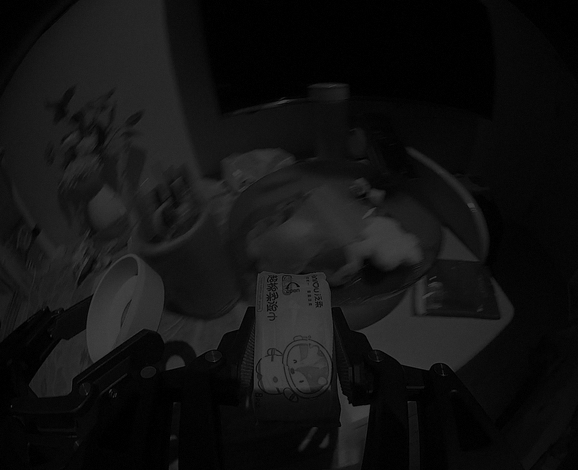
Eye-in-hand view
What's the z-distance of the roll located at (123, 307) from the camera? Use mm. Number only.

118

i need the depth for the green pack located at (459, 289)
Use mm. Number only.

226

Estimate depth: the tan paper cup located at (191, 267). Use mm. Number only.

189

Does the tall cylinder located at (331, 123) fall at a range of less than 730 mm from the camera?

Yes.

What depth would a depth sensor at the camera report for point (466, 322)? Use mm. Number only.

204

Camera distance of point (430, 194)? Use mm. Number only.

337

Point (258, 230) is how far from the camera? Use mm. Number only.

292

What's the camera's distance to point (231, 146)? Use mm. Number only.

504

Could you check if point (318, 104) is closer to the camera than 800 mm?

Yes.

